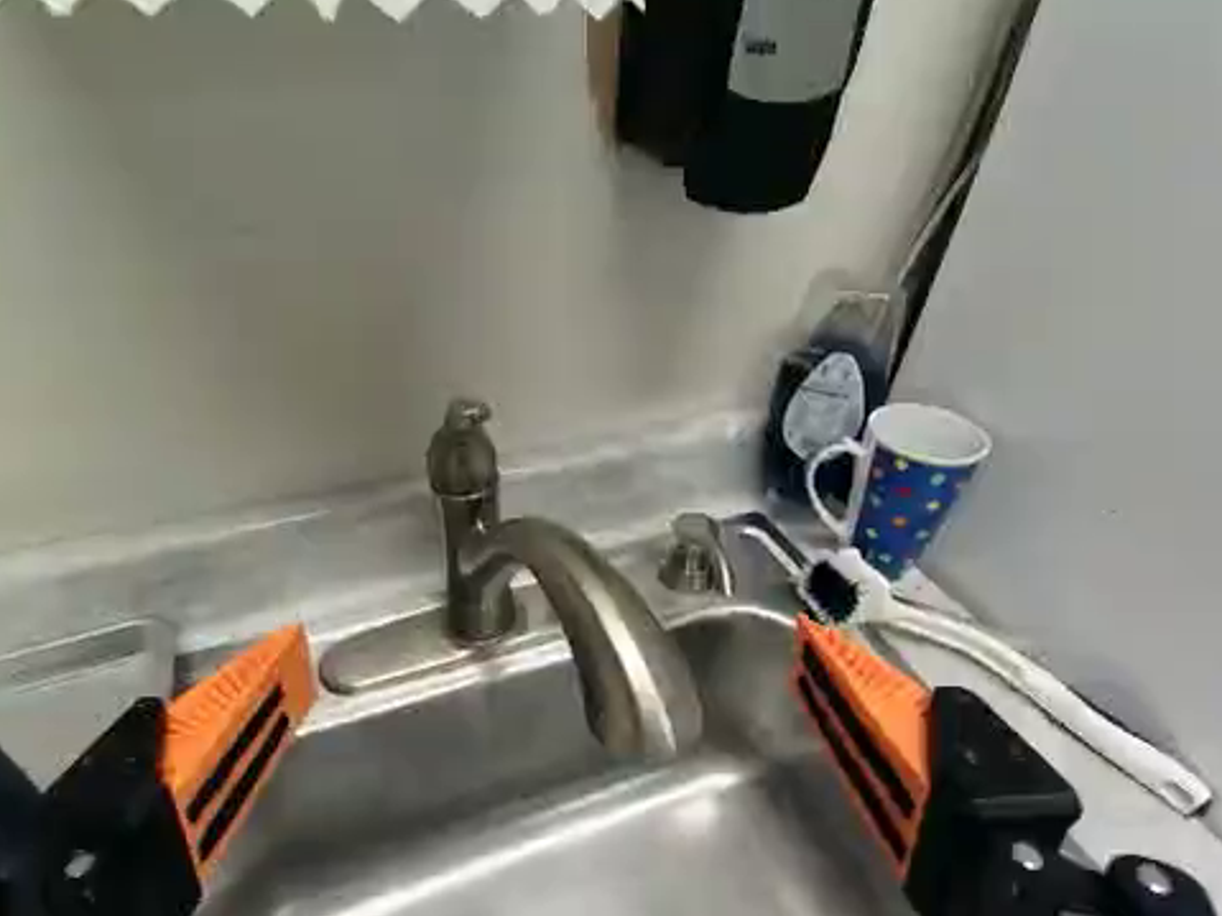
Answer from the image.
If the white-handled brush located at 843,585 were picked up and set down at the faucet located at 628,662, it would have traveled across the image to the left.
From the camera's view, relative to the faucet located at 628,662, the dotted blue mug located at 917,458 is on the right.
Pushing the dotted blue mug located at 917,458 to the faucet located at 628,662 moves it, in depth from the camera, closer
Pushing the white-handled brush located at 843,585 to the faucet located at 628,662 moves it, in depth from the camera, closer
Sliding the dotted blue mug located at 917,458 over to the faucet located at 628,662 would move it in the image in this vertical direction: down.
